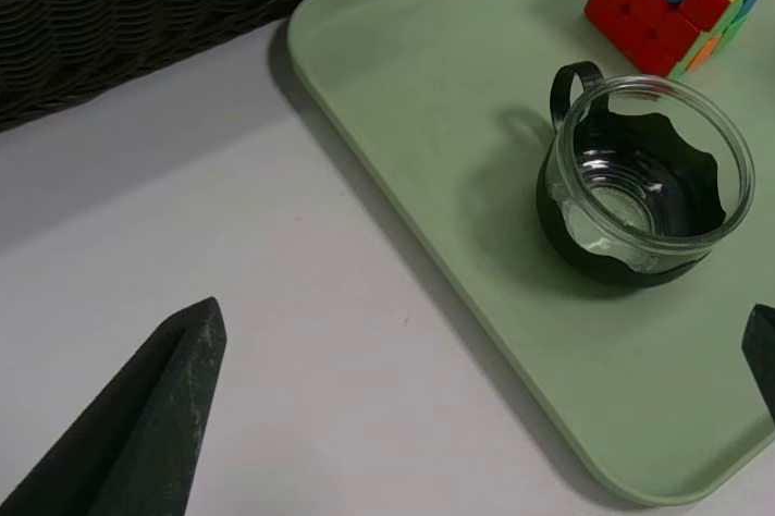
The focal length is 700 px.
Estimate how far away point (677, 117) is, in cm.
27.7
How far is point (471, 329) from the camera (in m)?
0.278
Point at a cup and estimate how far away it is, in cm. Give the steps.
Pixel: (643, 200)
Opposite edges: (632, 285), (661, 78)
Span in pixels = √((661 − 632)² + (285 − 78)²) = 209 px
Physical span ≈ 8.2 cm
Distance = focal length × physical span / span in pixels = 700 × 8.2 / 209 = 27.5 cm
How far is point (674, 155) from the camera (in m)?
0.285
